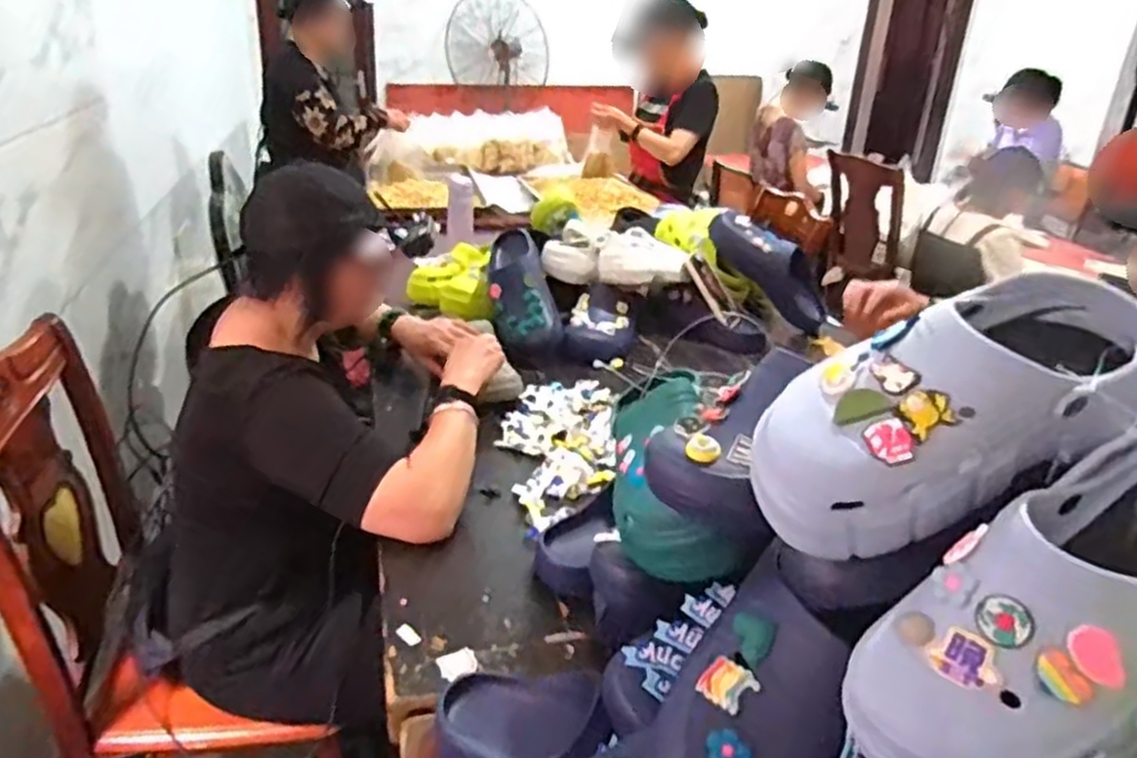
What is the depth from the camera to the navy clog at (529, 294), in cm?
144.4
